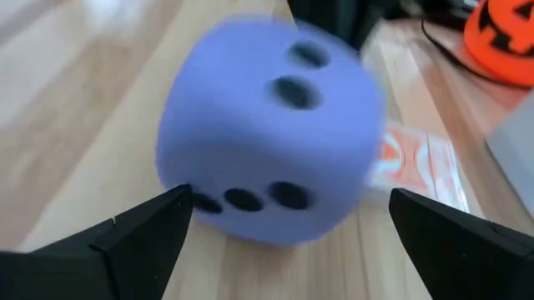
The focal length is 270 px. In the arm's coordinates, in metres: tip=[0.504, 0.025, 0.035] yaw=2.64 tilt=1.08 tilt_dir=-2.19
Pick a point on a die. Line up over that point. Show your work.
Die: pixel (271, 124)
Where the gripper would land: (293, 197)
Offset right in the picture: about -0.016 m
Offset up in the picture: about 0.007 m
Picture right, in the arm's axes = (cos(yaw), sin(yaw)) = (cos(2.64), sin(2.64)) = (-0.877, 0.481)
Picture up, in the arm's axes = (-sin(yaw), cos(yaw)) = (-0.481, -0.877)
Move = offset right * picture right + offset up * picture up = -0.016 * (-0.877, 0.481) + 0.007 * (-0.481, -0.877) = (0.011, -0.014) m
Target = tip + move = (0.504, 0.025) + (0.011, -0.014) = (0.515, 0.011) m
Length of the move = sqrt(0.011^2 + (-0.014)^2) = 0.018 m
Lined up before the move (within 0.02 m)? 0.018 < 0.02, so yes
